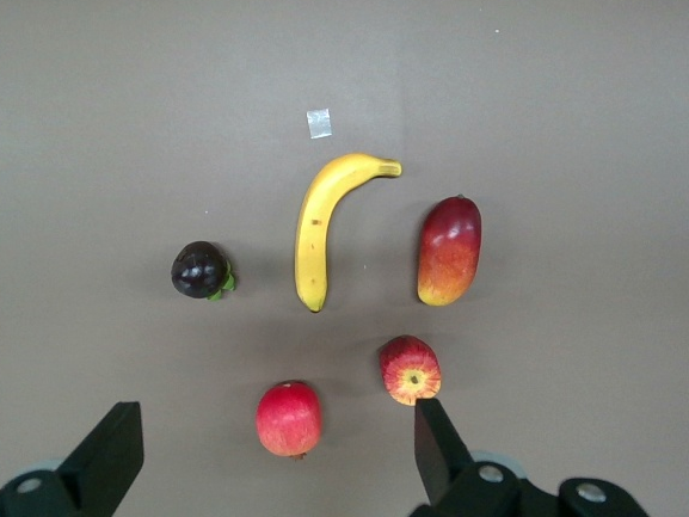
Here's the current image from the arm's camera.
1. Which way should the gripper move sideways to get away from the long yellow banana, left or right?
left
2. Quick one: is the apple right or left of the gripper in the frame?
right
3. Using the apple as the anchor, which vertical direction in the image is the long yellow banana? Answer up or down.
up
